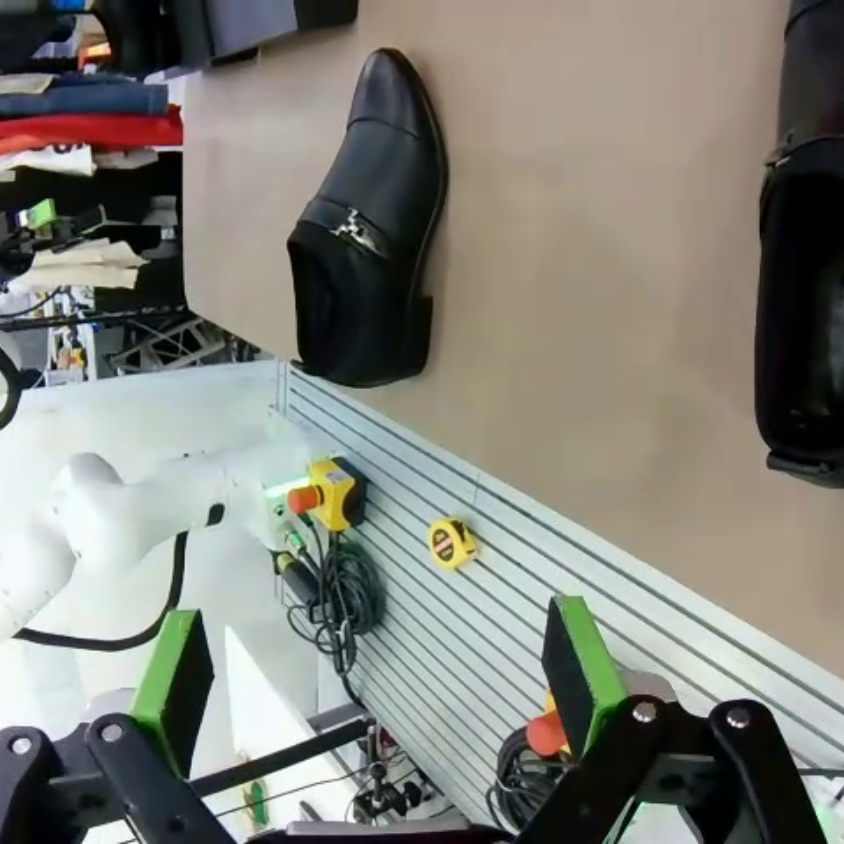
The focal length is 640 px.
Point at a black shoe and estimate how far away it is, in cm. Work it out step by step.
Pixel: (359, 241)
Edge pixels: (304, 210), (435, 225)
Size in the image = sqrt((435 - 304)^2 + (225 - 210)^2) = 132 px
Actual size ≈ 10.2 cm
Distance = focal length * actual size / size in the image = 640 * 10.2 / 132 = 49.5 cm
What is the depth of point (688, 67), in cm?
27.6
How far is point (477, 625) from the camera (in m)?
0.740
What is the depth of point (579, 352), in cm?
38.7
